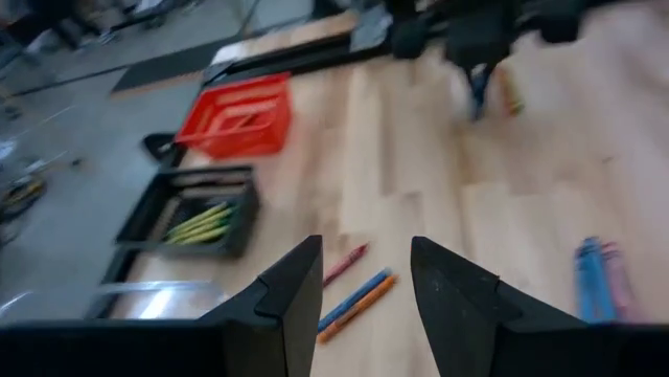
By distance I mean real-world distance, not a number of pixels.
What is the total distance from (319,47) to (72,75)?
411.8cm

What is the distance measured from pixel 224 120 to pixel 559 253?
19.39 inches

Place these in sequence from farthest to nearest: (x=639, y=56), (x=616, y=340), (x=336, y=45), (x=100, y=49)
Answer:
1. (x=100, y=49)
2. (x=336, y=45)
3. (x=639, y=56)
4. (x=616, y=340)

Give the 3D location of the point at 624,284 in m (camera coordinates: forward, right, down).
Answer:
(0.259, 0.222, 0.072)

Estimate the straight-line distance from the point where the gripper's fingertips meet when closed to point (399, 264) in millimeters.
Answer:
227

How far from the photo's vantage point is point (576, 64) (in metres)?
0.413

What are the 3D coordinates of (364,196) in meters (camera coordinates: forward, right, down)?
(0.388, 0.031, 0.005)

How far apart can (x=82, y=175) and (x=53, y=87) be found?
1.929 metres

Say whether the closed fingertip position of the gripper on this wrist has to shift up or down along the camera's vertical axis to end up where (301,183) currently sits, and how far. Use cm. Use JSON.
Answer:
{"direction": "up", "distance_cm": 2.9}

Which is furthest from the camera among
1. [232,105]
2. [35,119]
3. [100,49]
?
[100,49]

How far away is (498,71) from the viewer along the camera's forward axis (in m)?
0.439

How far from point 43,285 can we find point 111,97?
181.4 centimetres

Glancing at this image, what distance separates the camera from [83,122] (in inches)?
109.58

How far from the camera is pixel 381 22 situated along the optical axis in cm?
56.4

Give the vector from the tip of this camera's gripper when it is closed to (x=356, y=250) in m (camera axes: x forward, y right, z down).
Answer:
(0.231, 0.009, 0.040)

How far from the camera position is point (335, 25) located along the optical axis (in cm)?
63.4

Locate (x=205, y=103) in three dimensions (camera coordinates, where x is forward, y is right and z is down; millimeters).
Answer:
(533, -209, -139)

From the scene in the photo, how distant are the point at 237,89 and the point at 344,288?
0.357m

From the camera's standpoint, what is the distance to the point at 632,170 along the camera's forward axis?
0.312 meters

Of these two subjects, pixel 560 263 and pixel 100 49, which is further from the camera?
pixel 100 49

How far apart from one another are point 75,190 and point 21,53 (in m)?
2.598

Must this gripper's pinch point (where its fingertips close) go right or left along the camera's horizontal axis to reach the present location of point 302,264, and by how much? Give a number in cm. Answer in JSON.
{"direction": "left", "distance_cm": 1.9}

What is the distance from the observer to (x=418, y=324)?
11.32 inches

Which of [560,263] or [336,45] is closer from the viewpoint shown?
[560,263]

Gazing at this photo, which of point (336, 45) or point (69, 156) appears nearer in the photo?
point (336, 45)

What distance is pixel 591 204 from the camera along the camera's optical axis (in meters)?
0.305

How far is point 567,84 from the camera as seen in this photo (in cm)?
39.9
